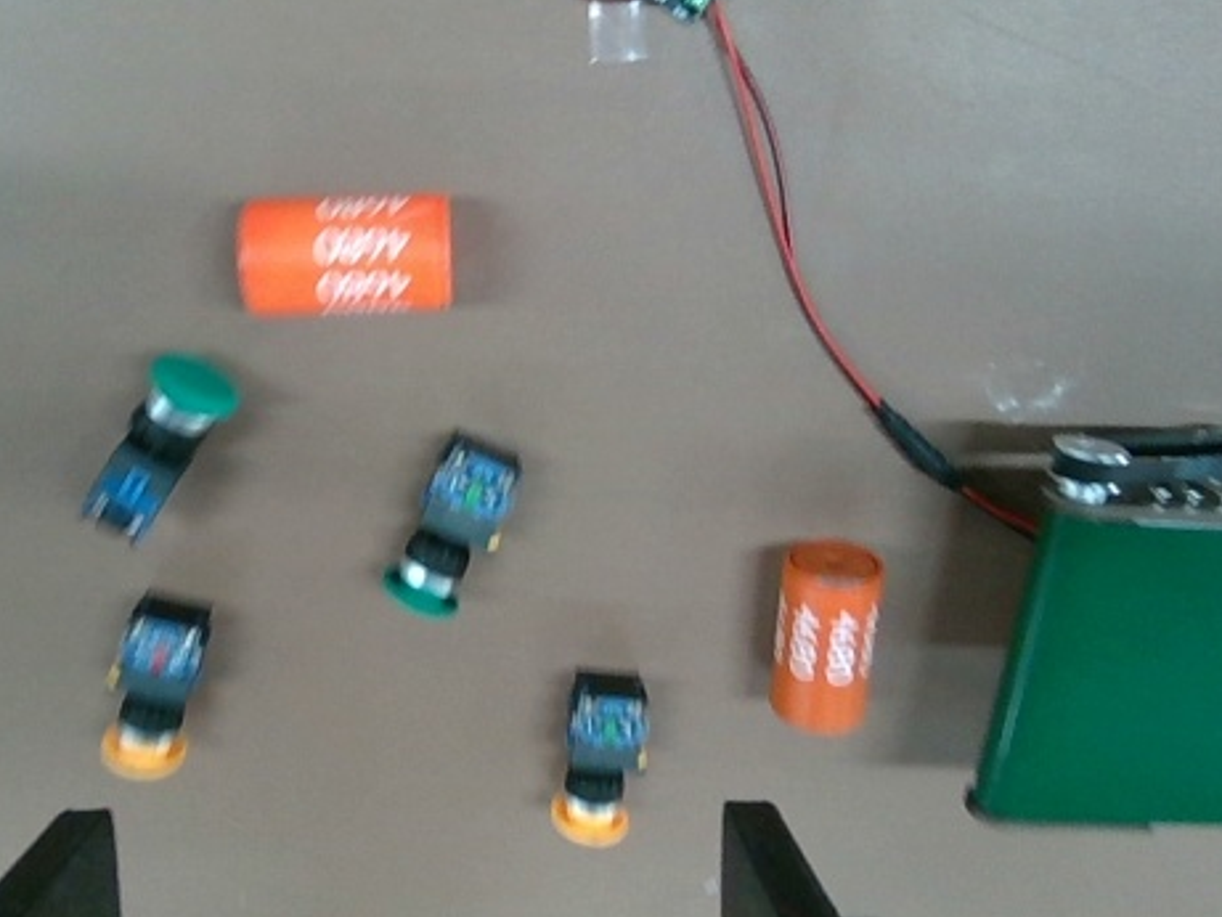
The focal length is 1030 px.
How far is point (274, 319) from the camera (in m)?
0.449
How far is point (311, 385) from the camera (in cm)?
45.9
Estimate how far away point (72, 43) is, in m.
0.408
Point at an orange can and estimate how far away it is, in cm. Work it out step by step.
Location: (314, 255)
Edge pixels: (237, 258), (448, 251)
Span in the image = √((448 − 237)² + (258 − 251)²) = 211 px
True span ≈ 8.2 cm
Depth = focal length × true span ÷ span in the image = 1030 × 8.2 ÷ 211 = 40.0 cm
